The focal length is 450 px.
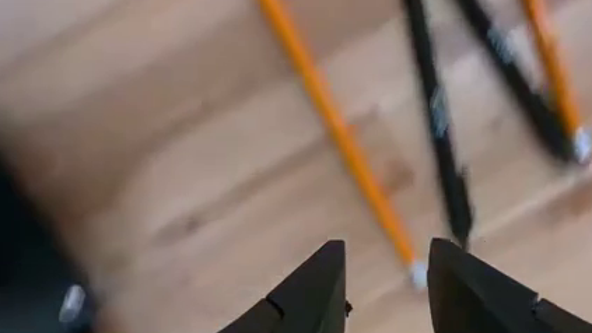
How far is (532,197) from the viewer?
0.228 m

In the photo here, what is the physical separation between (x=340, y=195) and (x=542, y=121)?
4.34 inches

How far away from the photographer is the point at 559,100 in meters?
0.218

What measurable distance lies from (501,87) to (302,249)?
131mm

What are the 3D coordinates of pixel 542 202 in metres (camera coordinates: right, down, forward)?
(0.132, 0.019, 0.228)

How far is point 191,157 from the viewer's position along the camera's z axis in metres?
0.229

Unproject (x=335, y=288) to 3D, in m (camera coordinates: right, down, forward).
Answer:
(0.007, 0.021, 0.077)

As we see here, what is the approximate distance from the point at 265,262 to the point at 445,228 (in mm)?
96

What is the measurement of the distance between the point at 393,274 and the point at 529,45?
13.7 cm

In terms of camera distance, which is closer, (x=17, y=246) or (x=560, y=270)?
(x=17, y=246)

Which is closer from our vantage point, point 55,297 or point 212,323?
point 55,297

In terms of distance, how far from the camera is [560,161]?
224 mm

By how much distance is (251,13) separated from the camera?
22.0 centimetres

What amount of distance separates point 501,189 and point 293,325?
0.197 m

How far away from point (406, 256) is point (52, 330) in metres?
0.168

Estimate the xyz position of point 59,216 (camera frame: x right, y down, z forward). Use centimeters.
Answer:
(-11.3, 2.4, 23.3)

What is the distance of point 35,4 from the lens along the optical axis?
0.222m

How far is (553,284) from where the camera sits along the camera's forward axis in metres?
0.233

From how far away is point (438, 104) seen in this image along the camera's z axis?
22.3cm

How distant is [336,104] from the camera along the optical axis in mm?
224
